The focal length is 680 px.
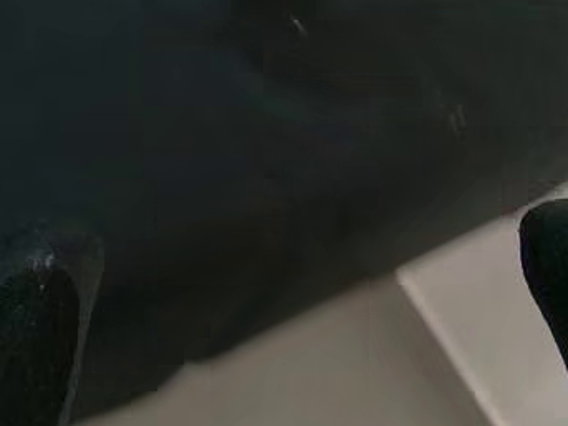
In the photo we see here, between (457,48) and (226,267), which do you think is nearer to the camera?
(226,267)

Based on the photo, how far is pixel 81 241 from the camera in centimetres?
9.5

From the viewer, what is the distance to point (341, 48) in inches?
10.42

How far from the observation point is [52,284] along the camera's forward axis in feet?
0.272

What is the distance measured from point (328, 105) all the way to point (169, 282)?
0.300ft

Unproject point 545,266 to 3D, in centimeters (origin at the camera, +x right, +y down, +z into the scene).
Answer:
(3.6, 0.7, 9.6)

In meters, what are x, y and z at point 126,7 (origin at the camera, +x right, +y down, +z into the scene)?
(-0.052, -0.067, 0.218)

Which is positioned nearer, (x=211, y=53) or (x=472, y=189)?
(x=211, y=53)

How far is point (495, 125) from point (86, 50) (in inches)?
7.80

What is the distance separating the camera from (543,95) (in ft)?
1.160

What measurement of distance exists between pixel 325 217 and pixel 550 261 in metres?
0.148

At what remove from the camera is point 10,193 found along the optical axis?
0.544ft

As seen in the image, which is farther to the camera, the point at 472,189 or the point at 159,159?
the point at 472,189

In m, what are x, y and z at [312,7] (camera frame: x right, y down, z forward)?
(0.011, -0.082, 0.268)

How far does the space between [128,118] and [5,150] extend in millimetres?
38

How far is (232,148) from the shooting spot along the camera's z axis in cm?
21.3

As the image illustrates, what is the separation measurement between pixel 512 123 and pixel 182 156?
19.3cm

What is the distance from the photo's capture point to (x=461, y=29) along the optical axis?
325 millimetres

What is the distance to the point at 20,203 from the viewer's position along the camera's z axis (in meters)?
0.166

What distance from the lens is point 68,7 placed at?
205mm

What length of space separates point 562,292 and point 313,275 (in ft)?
0.608
